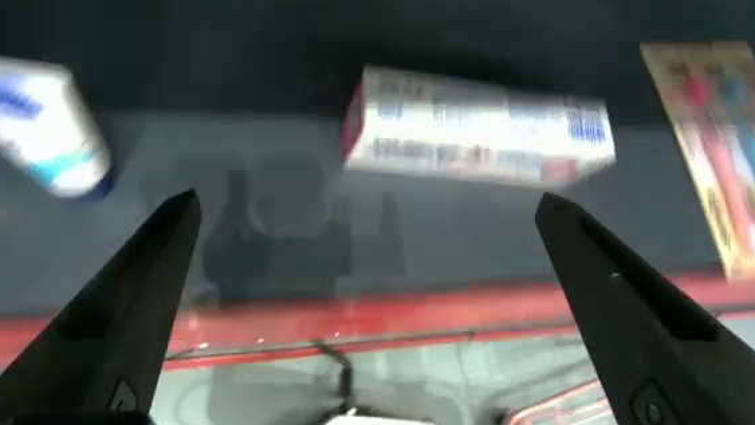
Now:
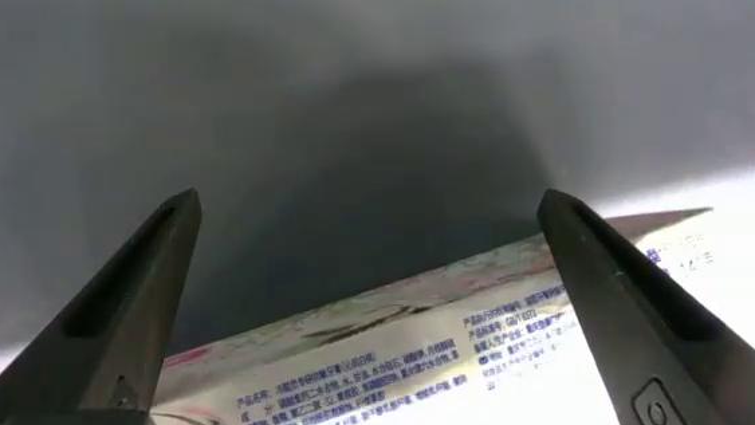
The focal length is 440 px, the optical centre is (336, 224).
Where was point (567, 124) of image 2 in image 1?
[552, 88]
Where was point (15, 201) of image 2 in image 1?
[322, 64]
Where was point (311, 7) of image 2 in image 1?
[442, 20]
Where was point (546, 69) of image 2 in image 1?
[543, 64]
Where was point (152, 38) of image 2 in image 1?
[378, 19]
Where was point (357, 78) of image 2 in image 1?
[459, 50]
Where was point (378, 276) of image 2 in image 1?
hidden
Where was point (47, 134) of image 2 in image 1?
[335, 44]
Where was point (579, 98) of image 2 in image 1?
[558, 79]
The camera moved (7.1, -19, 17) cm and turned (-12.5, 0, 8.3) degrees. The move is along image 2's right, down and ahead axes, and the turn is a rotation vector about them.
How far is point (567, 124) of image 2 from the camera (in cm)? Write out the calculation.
Same point in image 1: (552, 88)
Lens distortion: small
Without the rotation = (552, 88) rotated by (12.5, 0, -8.3) degrees = (544, -61)
Shift in y = -61 - 124 = -185 px
Pixels from centre = -61 - 224 = -285 px
Depth = (focal length * move down - pixels from centre * move ahead) / shift = (440 * (-19) - (-285) * 17) / (-185) = (-8360 - (-4845)) / (-185) = -3515 / (-185) = 19.0 cm
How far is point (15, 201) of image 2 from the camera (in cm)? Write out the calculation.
Same point in image 1: (322, 64)
Lens distortion: small
Without the rotation = (322, 64) rotated by (12.5, 0, -8.3) degrees = (287, -51)
Shift in x = 287 - 15 = 272 px
Pixels from centre = 287 - 336 = -49 px
Depth = (focal length * move right - pixels from centre * move ahead) / shift = (440 * 7.1 - (-49) * 17) / 272 = (3124 - (-833)) / 272 = 3957 / 272 = 14.5 cm
